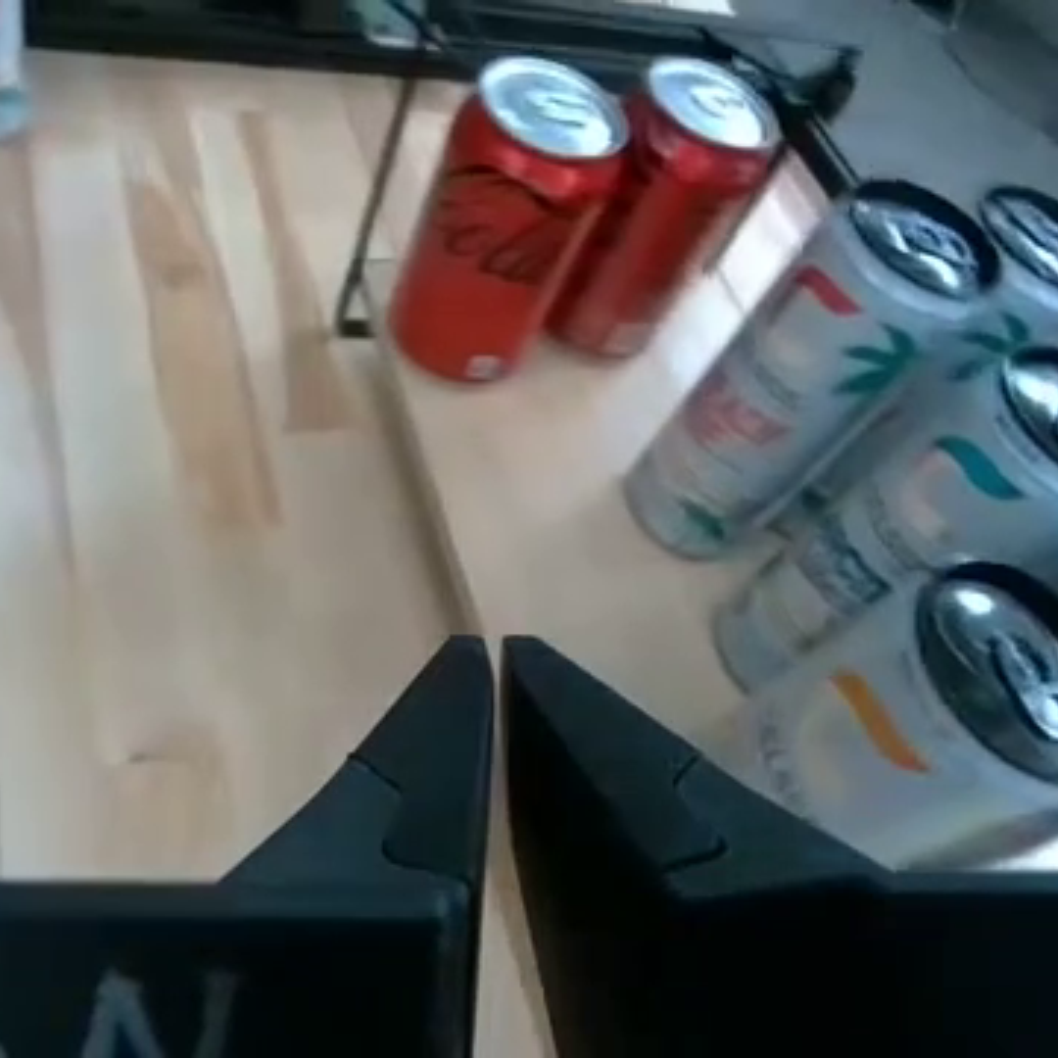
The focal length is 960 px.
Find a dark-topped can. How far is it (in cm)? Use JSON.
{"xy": [950, 724], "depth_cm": 19.8}
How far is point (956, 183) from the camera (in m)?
2.577
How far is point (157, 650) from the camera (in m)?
0.366
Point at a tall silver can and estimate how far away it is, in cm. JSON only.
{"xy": [886, 280], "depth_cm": 28.5}
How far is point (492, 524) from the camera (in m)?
0.388
